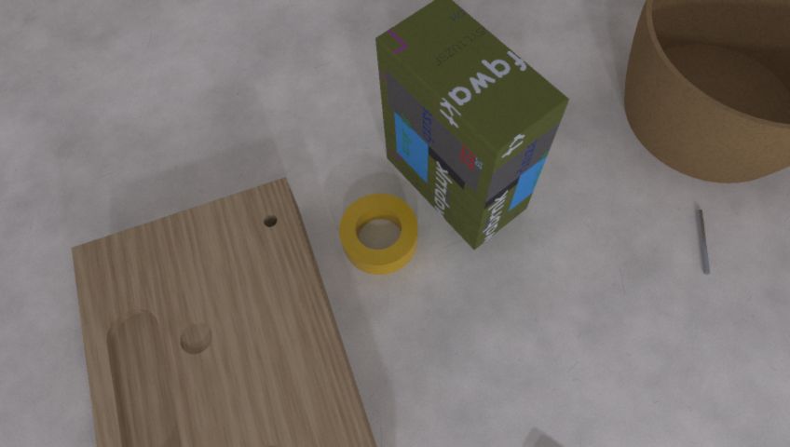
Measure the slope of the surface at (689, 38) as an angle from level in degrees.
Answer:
75 degrees
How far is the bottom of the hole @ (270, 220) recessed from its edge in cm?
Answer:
1.2 centimetres
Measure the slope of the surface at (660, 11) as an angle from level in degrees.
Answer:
81 degrees
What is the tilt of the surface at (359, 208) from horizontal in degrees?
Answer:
1 degree
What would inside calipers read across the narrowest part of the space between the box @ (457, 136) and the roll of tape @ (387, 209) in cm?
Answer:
1.9 centimetres
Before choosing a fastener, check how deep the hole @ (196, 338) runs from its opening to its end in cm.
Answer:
0.3 centimetres
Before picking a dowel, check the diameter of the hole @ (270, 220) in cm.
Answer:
0.9 centimetres
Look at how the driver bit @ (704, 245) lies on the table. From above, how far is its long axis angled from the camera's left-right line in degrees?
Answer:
83 degrees
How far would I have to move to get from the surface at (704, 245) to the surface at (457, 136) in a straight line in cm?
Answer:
21.0 centimetres
